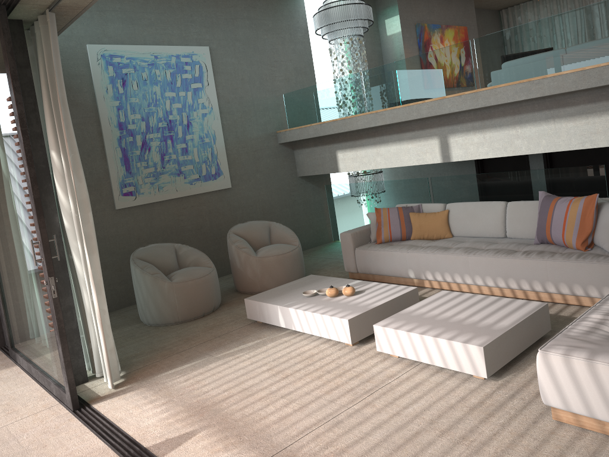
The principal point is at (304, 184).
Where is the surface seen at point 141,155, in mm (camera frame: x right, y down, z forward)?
(-2105, -372, 6801)

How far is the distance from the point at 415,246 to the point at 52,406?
145 inches

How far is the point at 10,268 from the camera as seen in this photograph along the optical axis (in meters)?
4.72

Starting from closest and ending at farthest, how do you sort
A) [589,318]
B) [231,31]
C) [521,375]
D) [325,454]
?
1. [325,454]
2. [589,318]
3. [521,375]
4. [231,31]

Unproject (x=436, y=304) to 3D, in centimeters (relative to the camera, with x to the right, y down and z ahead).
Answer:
(104, 95, 413)

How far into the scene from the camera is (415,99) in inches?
256

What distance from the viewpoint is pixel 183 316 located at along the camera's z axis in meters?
5.52

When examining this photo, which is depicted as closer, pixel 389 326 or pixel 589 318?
pixel 589 318

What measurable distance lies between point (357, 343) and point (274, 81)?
509 cm

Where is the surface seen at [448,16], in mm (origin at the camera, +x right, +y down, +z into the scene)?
(2934, -3416, 10692)

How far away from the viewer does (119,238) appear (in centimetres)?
659

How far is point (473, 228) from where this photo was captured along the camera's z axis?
569 cm

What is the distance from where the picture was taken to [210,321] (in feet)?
17.9

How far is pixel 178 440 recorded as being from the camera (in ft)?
10.4

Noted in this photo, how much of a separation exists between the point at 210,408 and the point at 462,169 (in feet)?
19.1

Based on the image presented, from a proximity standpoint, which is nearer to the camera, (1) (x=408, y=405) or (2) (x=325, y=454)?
(2) (x=325, y=454)

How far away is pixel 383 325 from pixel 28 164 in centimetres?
277

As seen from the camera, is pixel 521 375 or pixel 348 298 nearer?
pixel 521 375

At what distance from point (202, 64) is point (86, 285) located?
4.07 m

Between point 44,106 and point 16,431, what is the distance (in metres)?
2.39

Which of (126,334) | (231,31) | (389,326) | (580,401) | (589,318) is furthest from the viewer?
(231,31)

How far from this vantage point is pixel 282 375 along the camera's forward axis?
385 centimetres

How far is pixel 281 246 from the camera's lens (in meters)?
6.46
